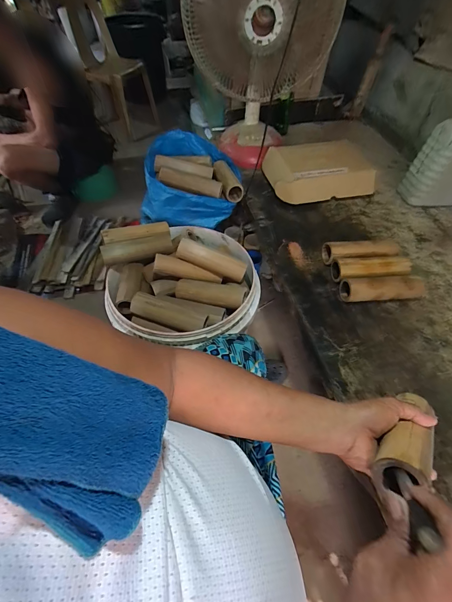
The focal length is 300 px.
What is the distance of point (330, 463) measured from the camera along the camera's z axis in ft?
3.084

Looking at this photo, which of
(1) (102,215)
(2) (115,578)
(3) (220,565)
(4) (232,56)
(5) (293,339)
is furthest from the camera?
(1) (102,215)

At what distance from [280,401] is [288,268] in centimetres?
44.1

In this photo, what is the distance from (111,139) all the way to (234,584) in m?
1.845

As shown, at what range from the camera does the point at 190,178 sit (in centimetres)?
87.8

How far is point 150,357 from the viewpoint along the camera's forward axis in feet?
1.176

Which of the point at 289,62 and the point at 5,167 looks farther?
the point at 5,167

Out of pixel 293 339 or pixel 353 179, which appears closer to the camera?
pixel 353 179

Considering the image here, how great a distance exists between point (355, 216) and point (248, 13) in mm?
576

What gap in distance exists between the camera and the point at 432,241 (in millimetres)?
842

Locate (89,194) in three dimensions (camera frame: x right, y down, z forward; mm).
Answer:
(-857, -672, 1872)

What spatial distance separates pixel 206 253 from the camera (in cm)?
75.7

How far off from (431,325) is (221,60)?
0.911 metres

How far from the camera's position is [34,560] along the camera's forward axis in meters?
0.181

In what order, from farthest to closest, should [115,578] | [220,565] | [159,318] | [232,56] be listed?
[232,56]
[159,318]
[220,565]
[115,578]

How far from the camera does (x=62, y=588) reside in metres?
0.186

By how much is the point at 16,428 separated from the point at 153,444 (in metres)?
0.104

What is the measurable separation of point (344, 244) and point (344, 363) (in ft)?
0.999

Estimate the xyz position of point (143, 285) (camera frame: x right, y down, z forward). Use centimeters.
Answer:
(-22.1, -4.1, 79.5)

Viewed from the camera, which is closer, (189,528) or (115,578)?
(115,578)

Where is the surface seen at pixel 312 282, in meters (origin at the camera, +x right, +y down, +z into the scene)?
(0.210, -0.046, 0.727)

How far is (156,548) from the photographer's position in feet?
0.772

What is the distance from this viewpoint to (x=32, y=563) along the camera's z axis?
0.180 m
